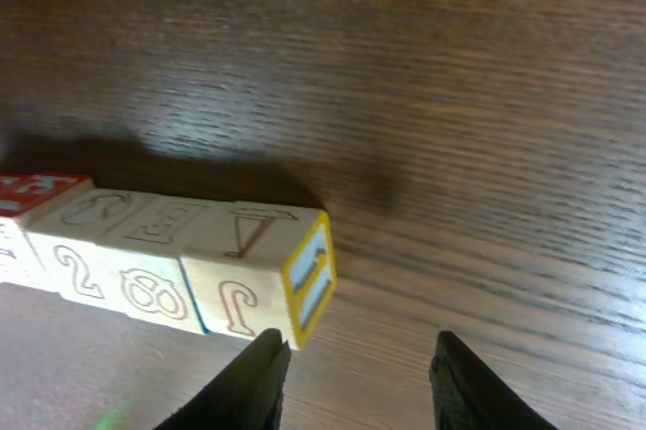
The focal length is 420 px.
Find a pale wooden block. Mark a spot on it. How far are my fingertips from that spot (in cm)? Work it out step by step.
Where the fingertips would meet: at (355, 351), depth ≈ 9.5 cm
Pale wooden block: at (63, 236), depth ≈ 12.3 cm
Ahead = object depth - fingertip depth = 12.3 - 9.5 = 2.8 cm
Right of the fingertips ≈ -8.8 cm
Down from the fingertips ≈ -2.3 cm
Straight-line distance = sqrt(ahead^2 + right^2 + down^2) = sqrt(2.8^2 + (-8.8)^2 + (-2.3)^2) = 9.5 cm
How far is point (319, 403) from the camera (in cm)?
17.7
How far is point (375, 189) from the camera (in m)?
0.115
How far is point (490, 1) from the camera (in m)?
0.085
